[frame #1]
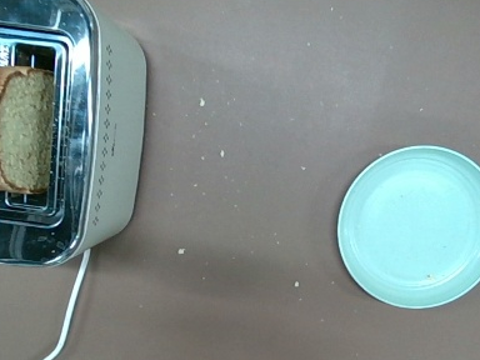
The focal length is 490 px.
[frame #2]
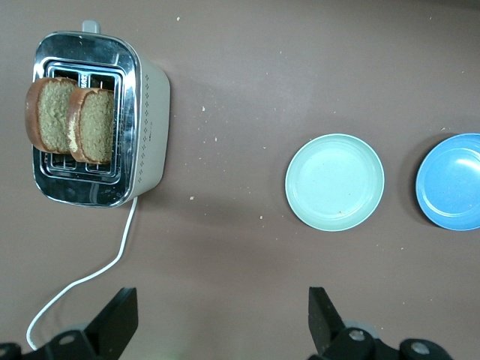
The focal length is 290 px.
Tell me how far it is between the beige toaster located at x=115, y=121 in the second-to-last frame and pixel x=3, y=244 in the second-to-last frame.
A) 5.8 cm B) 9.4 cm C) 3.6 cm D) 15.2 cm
D
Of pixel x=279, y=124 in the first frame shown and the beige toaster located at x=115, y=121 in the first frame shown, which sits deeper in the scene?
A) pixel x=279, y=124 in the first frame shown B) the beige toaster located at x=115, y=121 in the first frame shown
A
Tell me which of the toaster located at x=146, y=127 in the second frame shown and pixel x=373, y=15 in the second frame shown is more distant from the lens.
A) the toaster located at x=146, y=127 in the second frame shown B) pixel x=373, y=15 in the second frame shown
B
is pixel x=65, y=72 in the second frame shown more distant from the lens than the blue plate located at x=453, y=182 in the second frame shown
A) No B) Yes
A
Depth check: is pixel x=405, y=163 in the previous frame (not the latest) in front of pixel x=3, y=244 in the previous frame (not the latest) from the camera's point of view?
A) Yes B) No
B
